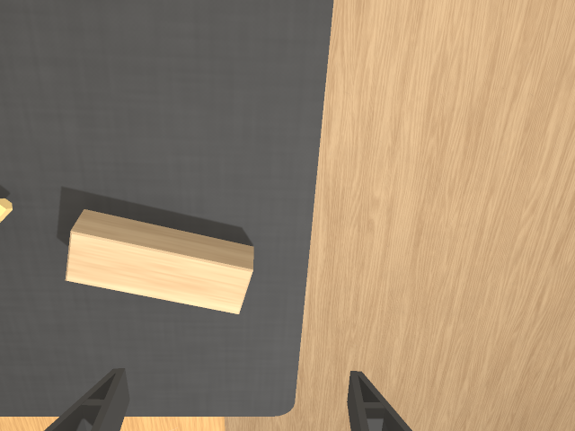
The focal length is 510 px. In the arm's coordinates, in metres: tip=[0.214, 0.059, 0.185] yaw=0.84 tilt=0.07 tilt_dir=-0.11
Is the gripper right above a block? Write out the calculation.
Block: at (158, 262)
Going straight down, the gripper lands at: (248, 175)
Error right in the picture ≈ -0.046 m
Error up in the picture ≈ -0.039 m
Picture right, in the arm's axes = (cos(yaw), sin(yaw)) = (cos(0.84), sin(0.84)) = (0.667, 0.745)
Picture up, in the arm's axes = (-sin(yaw), cos(yaw)) = (-0.745, 0.667)
Move = error right × picture right + error up × picture up = -0.046 × (0.667, 0.745) + (-0.039) × (-0.745, 0.667) = (-0.002, -0.060) m
New position = tip + move = (0.214, 0.059) + (-0.002, -0.060) = (0.212, -0.001) m
Distance to move = √((-0.002)² + (-0.060)²) = 0.060 m
Lined up (within 0.02 m)? 0.060 ≥ 0.02, so no
